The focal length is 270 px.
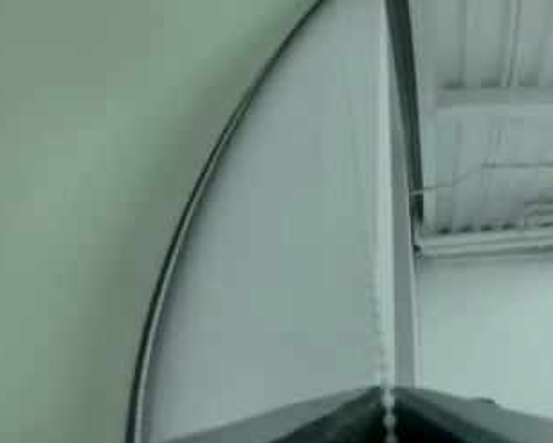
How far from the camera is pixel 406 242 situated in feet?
3.220

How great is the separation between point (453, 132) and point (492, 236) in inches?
39.16

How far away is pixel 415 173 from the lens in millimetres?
1663

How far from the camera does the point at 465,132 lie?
1406 mm

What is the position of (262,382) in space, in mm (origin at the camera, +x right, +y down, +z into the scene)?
(-15, 102, 162)

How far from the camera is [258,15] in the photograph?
360 mm

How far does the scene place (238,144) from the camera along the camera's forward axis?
31.7 centimetres

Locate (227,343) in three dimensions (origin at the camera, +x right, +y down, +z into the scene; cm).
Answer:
(-3.8, 8.4, 18.7)

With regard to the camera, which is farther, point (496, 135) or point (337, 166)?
point (496, 135)

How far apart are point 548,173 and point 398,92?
140.7cm

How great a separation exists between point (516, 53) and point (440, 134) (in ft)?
2.195

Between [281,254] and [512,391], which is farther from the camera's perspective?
[512,391]

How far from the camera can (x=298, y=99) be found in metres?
0.334

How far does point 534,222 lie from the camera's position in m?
1.554

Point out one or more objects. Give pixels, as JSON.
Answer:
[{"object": "beads", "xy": [388, 406]}]

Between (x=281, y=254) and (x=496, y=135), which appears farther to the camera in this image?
(x=496, y=135)

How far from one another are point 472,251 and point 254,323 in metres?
2.375

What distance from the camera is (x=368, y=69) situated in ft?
1.089
